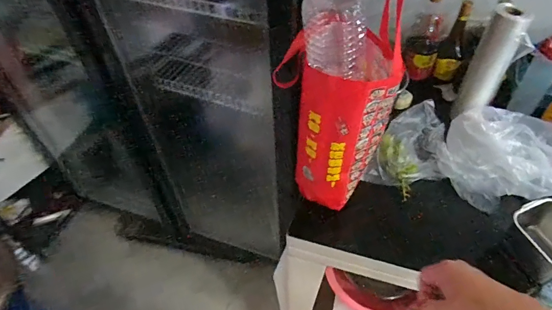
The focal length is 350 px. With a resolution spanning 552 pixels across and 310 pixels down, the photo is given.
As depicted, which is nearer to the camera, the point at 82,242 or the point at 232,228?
the point at 232,228

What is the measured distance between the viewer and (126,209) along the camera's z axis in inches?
64.32

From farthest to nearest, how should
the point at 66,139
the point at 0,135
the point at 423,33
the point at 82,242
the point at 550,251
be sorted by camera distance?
the point at 82,242 > the point at 66,139 > the point at 0,135 > the point at 423,33 > the point at 550,251

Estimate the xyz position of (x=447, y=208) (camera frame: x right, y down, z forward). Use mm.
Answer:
(433, 133, 844)

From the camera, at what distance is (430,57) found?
1099 millimetres

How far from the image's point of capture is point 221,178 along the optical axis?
4.694 ft

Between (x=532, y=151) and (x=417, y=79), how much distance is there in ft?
1.434

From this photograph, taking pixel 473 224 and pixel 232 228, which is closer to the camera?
pixel 473 224

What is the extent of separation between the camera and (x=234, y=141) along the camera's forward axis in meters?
1.366

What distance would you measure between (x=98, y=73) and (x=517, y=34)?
134.1cm

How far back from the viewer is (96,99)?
1396 mm

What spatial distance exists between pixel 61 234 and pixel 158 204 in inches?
16.94

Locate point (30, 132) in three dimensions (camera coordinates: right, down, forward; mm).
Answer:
(-844, -84, 1368)

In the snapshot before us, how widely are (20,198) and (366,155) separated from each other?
1.333 m

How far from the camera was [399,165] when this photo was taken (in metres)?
0.859

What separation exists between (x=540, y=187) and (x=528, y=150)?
115 mm

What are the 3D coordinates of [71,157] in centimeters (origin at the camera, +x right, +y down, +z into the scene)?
(-76.5, 0.5, 147.8)

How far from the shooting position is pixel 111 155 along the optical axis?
1519 millimetres

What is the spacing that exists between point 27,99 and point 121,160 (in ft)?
1.219

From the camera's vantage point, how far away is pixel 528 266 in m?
0.752

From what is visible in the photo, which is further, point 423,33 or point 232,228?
point 232,228

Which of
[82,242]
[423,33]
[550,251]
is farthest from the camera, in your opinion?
[82,242]

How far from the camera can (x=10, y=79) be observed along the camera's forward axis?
126.3cm
